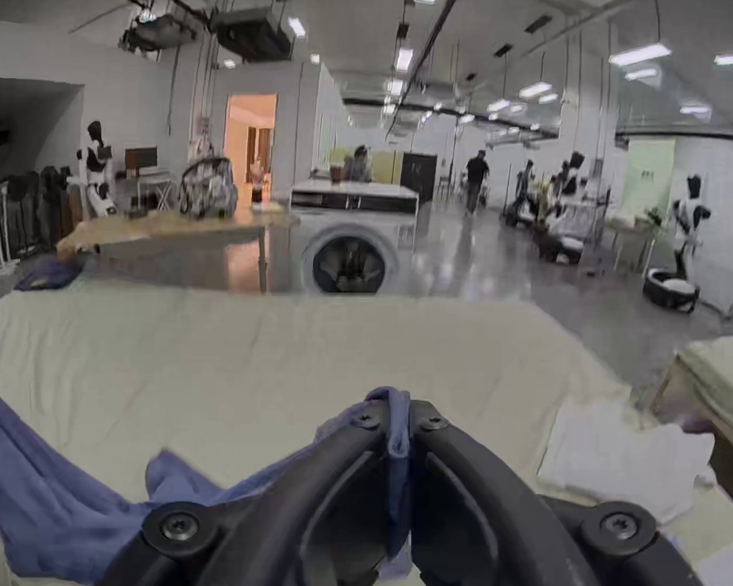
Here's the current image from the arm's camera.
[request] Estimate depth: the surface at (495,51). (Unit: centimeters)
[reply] Its depth is about 575.4 centimeters.
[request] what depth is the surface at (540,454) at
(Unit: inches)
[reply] Approximately 15.8 inches.
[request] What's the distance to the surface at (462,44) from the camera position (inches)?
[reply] Estimated at 228.5 inches.
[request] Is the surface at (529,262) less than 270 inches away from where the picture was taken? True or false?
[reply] True.
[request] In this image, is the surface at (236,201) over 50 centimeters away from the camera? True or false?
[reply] True.
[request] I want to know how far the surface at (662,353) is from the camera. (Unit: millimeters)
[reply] Roughly 1591 millimeters from the viewpoint.
